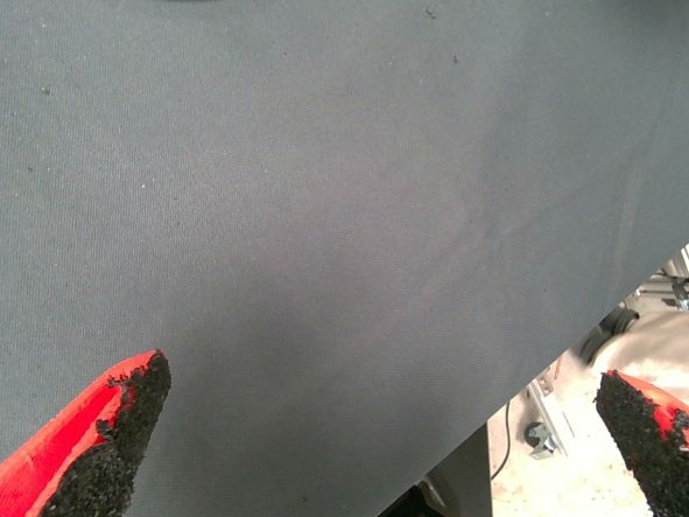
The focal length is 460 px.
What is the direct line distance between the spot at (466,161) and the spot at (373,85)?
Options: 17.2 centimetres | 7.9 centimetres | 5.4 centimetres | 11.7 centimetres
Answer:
5.4 centimetres
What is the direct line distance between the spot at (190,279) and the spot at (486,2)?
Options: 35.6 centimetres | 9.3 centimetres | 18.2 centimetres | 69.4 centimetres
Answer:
18.2 centimetres
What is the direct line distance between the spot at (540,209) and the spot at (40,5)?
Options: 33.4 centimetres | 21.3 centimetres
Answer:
21.3 centimetres
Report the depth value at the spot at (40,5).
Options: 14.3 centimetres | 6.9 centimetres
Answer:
14.3 centimetres
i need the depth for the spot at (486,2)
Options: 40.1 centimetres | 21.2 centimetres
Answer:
21.2 centimetres
